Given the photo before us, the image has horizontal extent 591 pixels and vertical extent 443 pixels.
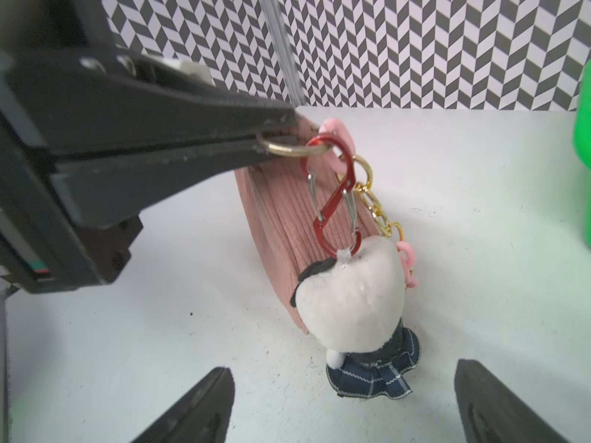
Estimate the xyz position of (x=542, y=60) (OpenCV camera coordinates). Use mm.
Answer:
(362, -222, 329)

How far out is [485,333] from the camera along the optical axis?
171 mm

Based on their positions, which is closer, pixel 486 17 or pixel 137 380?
pixel 137 380

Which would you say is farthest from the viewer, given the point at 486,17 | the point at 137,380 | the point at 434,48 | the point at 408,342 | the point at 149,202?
the point at 434,48

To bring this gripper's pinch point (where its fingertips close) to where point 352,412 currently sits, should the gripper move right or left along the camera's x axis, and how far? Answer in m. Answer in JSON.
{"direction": "right", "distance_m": 0.029}

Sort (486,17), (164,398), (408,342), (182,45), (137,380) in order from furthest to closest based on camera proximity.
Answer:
(182,45), (486,17), (137,380), (164,398), (408,342)

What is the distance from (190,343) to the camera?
0.257 metres

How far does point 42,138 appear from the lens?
7.5 cm

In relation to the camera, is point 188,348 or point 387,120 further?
point 387,120

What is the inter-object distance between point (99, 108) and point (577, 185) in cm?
39.1

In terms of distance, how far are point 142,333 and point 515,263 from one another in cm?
38.0

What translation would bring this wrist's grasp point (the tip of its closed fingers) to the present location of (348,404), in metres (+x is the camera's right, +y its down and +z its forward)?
(0.026, 0.070, 0.079)

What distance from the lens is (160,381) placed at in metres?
0.238

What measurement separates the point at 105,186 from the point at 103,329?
0.306 metres

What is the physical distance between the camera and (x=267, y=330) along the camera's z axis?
0.779ft

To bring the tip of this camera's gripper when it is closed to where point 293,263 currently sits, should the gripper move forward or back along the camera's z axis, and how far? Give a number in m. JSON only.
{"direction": "forward", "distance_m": 0.046}

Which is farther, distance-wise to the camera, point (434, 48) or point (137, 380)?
point (434, 48)

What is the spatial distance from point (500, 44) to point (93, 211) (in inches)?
20.80

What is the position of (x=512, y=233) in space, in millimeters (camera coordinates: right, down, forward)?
(215, 10, 220)

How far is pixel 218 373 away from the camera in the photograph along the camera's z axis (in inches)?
3.59

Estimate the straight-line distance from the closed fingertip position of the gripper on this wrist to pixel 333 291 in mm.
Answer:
33

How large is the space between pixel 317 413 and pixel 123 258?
158mm

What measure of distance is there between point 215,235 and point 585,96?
42.8 cm

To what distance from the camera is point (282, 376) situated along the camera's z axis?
7.98 inches

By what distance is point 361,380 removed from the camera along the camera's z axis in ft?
0.422

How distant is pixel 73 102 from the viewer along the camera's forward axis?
0.244 ft

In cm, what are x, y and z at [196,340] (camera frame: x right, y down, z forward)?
(-9.7, 11.2, 25.7)
